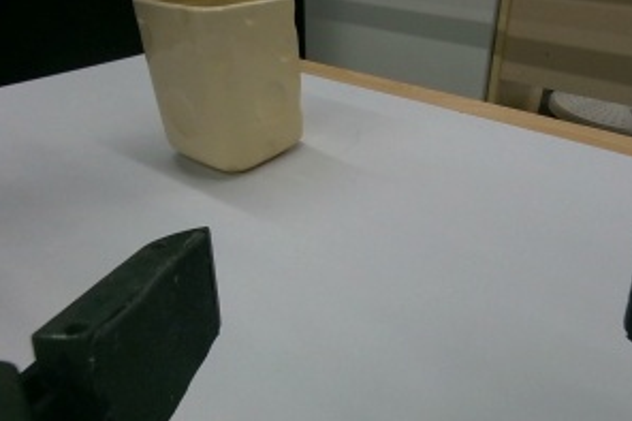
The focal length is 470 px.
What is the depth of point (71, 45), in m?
1.092
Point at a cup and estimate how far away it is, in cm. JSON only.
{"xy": [216, 30], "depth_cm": 26.7}
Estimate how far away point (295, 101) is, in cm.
33.4
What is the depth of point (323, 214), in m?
0.286
